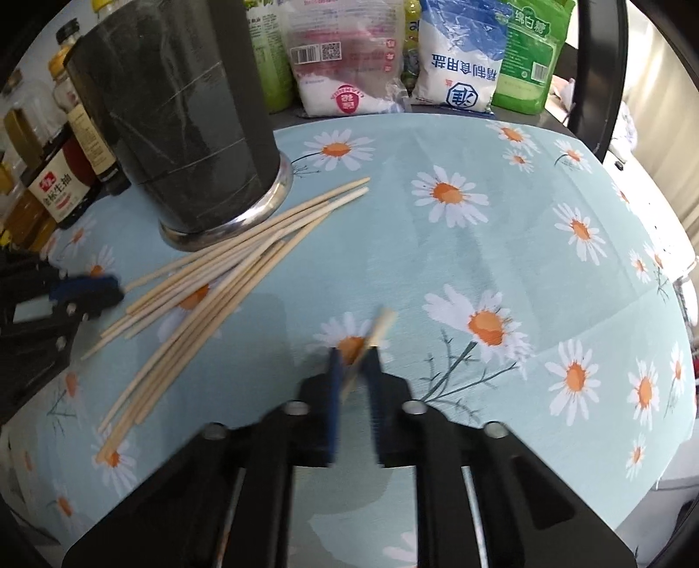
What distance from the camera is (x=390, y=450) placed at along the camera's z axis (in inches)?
2.60

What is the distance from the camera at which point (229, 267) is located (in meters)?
0.157

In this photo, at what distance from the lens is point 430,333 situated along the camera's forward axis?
0.136m

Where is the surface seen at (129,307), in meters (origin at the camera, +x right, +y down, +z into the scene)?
(-0.158, 0.012, 0.146)

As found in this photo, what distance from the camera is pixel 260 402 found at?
12.2 cm

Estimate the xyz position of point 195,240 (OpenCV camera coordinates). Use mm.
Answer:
(-105, -34, 161)

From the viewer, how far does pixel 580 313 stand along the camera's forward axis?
135mm

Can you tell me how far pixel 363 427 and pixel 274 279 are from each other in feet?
0.310

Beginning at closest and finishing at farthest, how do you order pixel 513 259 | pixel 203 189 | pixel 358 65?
pixel 203 189 → pixel 513 259 → pixel 358 65

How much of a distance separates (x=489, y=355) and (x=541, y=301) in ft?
0.185

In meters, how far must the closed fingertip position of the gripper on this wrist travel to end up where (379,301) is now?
0.037

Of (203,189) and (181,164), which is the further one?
(203,189)

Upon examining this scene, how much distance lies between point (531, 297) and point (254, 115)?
0.201 meters

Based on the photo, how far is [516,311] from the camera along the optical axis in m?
0.138

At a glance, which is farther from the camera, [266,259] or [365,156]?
[365,156]

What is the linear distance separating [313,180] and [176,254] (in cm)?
11.5

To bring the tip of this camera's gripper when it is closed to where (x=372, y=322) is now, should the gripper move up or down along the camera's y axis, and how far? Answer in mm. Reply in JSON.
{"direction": "up", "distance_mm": 20}

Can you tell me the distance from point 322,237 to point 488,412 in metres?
0.139

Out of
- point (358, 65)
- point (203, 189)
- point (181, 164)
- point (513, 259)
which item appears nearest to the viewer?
point (181, 164)

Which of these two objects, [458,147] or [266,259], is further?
[458,147]

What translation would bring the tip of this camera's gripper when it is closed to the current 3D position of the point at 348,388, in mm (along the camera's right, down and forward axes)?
(-1, 11, -4)

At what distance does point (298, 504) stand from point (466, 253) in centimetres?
17.1

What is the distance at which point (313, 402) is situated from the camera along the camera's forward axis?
0.277 ft

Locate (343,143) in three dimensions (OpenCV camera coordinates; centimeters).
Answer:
(-0.5, -12.8, 20.9)

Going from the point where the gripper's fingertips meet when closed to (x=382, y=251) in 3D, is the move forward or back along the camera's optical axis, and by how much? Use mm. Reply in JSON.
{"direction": "forward", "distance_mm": 29}

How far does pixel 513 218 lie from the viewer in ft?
0.557

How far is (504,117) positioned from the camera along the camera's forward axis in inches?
9.80
